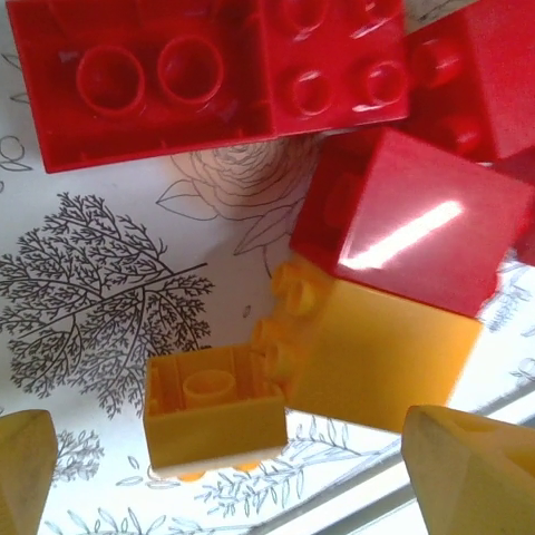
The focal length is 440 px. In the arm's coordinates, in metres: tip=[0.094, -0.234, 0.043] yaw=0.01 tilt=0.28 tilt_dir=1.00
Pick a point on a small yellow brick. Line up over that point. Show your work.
Small yellow brick: at (213, 407)
Where the gripper would land: (229, 423)
Gap right in the image: about -0.004 m
Gap up in the image: about 0.003 m
Image right, in the arm's axes = (cos(yaw), sin(yaw)) = (cos(0.01), sin(0.01)) = (1.000, 0.010)
Image up, in the arm's axes = (-sin(yaw), cos(yaw)) = (-0.010, 1.000)
Move = gap right * image right + gap up * image up = -0.004 * (1.000, 0.010) + 0.003 * (-0.010, 1.000) = (-0.004, 0.003) m
Goal = tip + move = (0.094, -0.234) + (-0.004, 0.003) = (0.090, -0.231) m
Length of the move = sqrt((-0.004)^2 + 0.003^2) = 0.005 m
Lined up before moving (within 0.02 m)? 0.005 < 0.02, so yes
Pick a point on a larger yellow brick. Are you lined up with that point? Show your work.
Larger yellow brick: at (386, 362)
Where the gripper would land: (229, 423)
Gap right in the image: about 0.035 m
Gap up in the image: about 0.011 m
Image right, in the arm's axes = (cos(yaw), sin(yaw)) = (cos(0.01), sin(0.01)) = (1.000, 0.010)
Image up, in the arm's axes = (-sin(yaw), cos(yaw)) = (-0.010, 1.000)
Move = gap right * image right + gap up * image up = 0.035 * (1.000, 0.010) + 0.011 * (-0.010, 1.000) = (0.035, 0.011) m
Goal = tip + move = (0.094, -0.234) + (0.035, 0.011) = (0.129, -0.223) m
Length of the move = sqrt(0.035^2 + 0.011^2) = 0.037 m
Lined up (within 0.02 m)? 0.037 >= 0.02, so no
